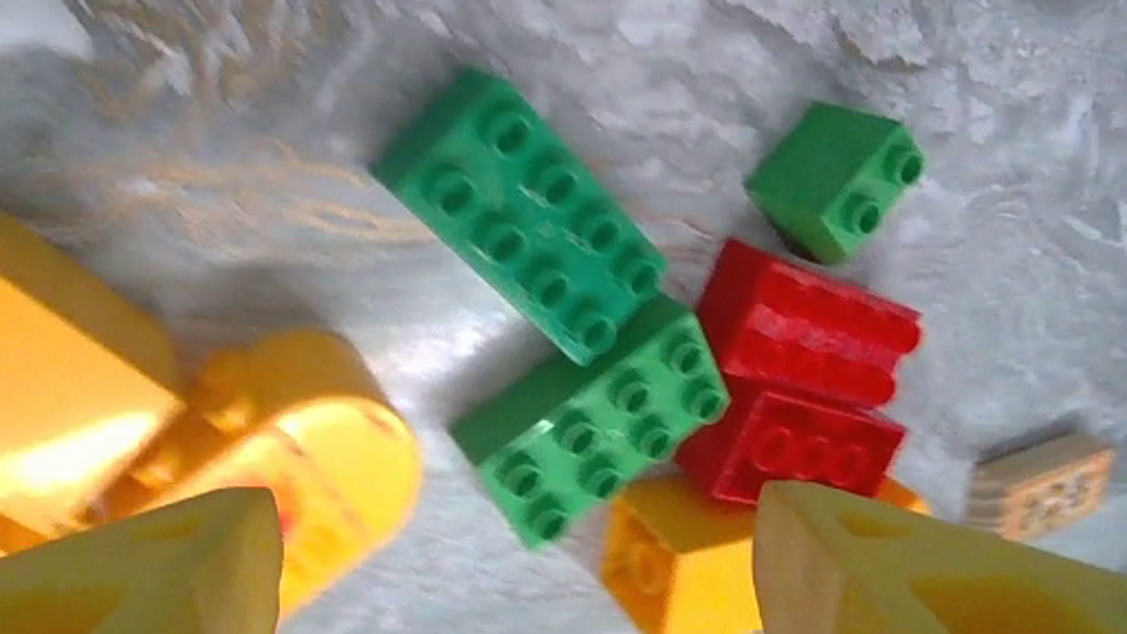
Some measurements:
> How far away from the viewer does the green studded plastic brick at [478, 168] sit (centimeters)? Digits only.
17.3
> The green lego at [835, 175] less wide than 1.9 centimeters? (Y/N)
N
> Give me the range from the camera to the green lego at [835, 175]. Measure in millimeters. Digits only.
210
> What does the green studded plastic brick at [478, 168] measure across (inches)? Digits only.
1.2
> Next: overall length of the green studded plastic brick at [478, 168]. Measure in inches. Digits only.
2.6
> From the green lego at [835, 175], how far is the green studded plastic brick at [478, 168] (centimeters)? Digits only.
9.3
